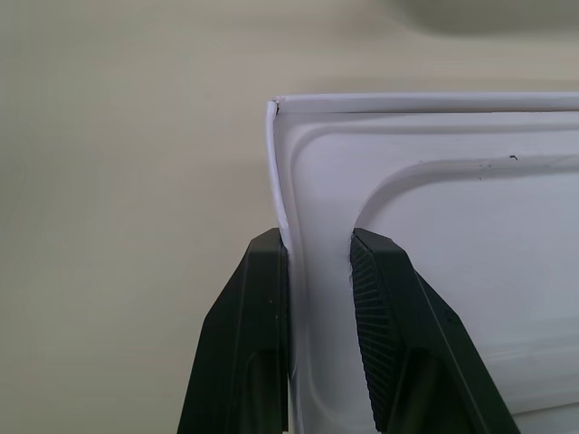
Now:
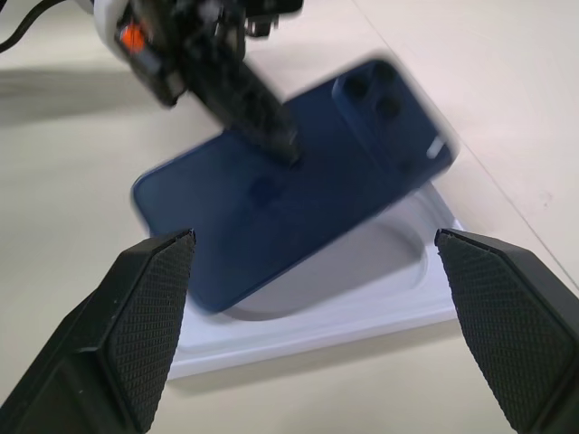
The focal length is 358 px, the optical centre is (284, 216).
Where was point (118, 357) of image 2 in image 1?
on the gripper
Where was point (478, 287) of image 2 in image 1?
on the gripper
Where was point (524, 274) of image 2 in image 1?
on the gripper
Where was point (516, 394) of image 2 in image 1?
on the gripper
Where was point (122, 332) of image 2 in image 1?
on the gripper
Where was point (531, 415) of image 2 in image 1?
on the gripper
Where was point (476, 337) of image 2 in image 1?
on the gripper
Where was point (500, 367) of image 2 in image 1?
on the gripper
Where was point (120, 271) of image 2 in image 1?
on the gripper
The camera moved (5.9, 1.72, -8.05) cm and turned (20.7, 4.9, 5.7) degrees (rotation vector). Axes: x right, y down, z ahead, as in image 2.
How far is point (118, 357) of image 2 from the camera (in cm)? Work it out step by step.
Match in image 1: it moves with the camera, so can't triangulate
Estimated depth ≈ 5.8 cm
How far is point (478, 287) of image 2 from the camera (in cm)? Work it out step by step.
Match in image 1: it moves with the camera, so can't triangulate
Estimated depth ≈ 8.1 cm
